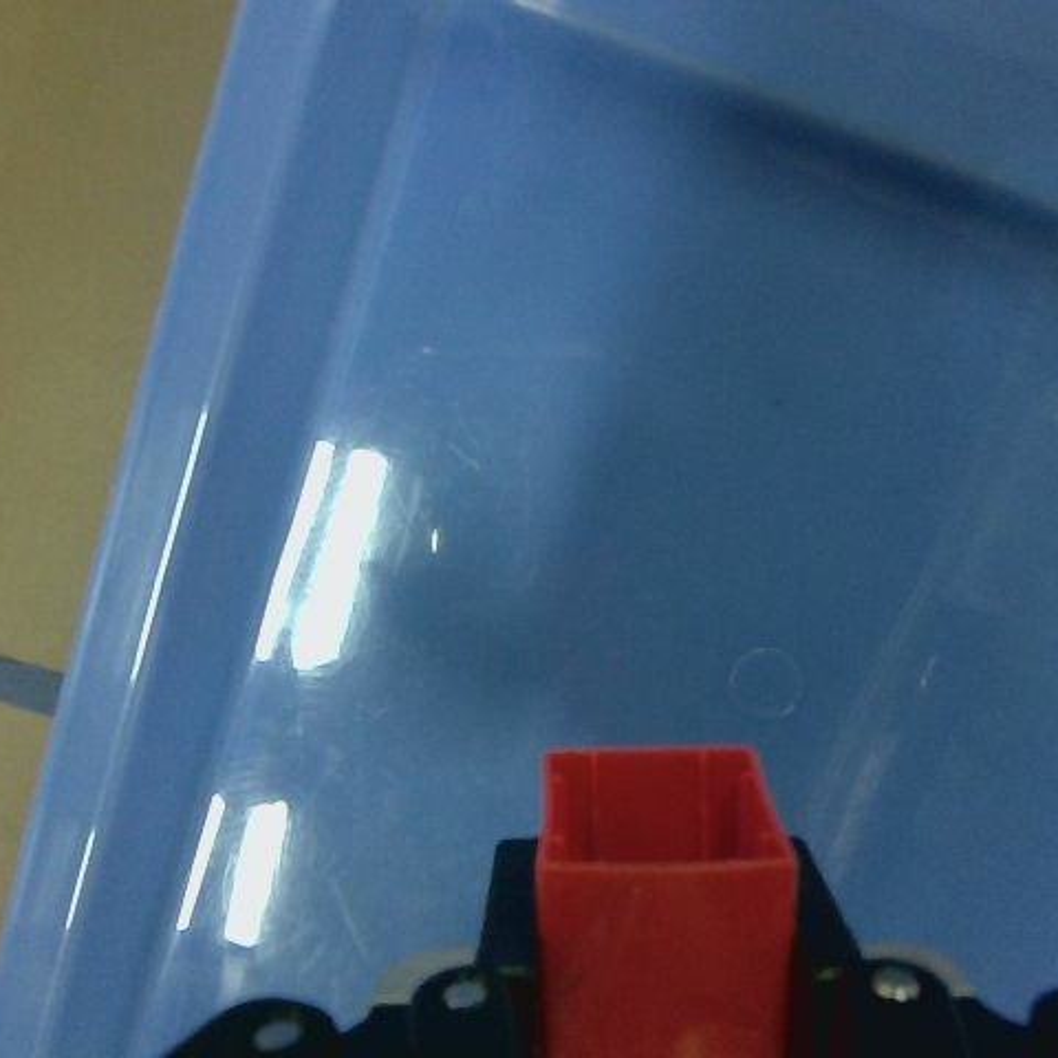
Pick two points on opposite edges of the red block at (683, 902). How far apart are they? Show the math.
Physical size ≈ 3.3 cm
Endpoints: (538, 902), (796, 902)
Size in the image = 796 − 538 = 258 px
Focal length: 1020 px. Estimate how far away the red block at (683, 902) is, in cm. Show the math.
Distance from the camera = focal length × physical size / size in the image = 1020 × 3.3 / 258 = 13.0 cm
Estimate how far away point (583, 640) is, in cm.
21.7
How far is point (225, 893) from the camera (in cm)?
21.9
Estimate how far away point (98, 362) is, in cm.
19.9
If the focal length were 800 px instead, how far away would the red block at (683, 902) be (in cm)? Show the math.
Distance from the camera = focal length × physical size / size in the image = 800 × 3.3 / 258 = 10.2 cm
